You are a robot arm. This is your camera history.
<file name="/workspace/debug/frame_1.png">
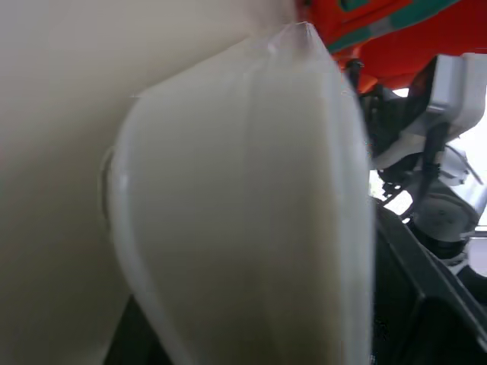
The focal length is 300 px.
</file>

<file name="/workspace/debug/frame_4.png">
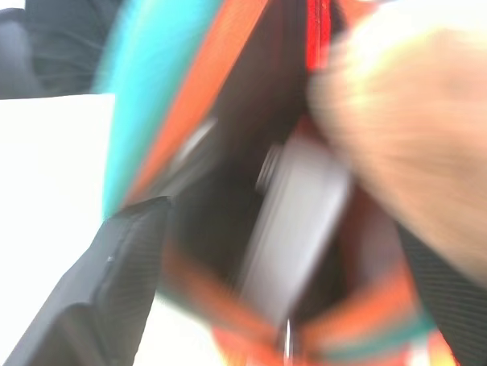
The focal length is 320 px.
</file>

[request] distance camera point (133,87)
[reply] roughly 0.075 meters
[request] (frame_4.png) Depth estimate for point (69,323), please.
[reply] roughly 0.066 meters
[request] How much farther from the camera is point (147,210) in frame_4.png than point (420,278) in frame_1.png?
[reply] 0.024 meters
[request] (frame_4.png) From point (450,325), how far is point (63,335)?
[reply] roughly 0.083 meters
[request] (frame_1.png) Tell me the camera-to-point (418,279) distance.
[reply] roughly 0.060 meters
